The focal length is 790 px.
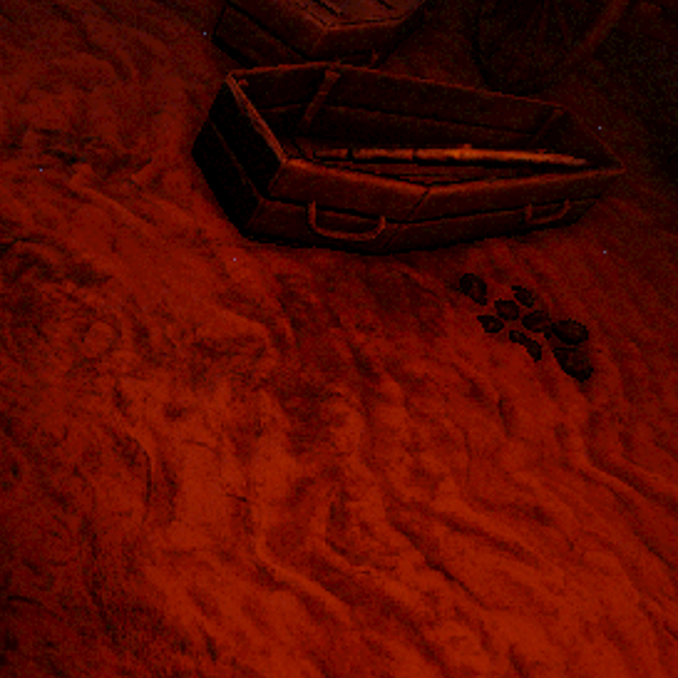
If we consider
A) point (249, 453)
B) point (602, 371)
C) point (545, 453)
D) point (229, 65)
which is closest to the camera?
point (249, 453)

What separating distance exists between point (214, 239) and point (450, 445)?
1.05 m

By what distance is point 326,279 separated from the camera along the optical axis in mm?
2971

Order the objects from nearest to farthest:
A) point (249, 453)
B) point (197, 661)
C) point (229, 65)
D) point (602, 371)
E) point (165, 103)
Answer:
point (197, 661) < point (249, 453) < point (165, 103) < point (602, 371) < point (229, 65)

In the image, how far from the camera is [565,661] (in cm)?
235

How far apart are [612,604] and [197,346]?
4.77 feet

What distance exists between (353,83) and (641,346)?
1670 mm

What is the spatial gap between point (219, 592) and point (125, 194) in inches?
57.3

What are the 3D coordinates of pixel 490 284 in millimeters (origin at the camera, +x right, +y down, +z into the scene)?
(579, -221, 3495)

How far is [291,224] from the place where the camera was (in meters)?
2.90

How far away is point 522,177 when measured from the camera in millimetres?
3425

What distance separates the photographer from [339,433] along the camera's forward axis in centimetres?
244

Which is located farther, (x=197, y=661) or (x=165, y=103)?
(x=165, y=103)

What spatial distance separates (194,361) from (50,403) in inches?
19.6

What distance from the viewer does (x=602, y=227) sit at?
14.5 ft

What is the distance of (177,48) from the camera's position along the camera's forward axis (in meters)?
3.56

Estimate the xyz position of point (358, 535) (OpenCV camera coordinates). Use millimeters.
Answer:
(37, 543, 2245)

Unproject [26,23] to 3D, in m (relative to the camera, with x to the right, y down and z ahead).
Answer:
(-1.29, -1.31, 3.11)

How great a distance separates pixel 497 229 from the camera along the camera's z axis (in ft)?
12.1

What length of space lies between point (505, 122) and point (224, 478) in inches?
104

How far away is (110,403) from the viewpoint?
207cm

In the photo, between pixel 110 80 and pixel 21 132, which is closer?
pixel 21 132
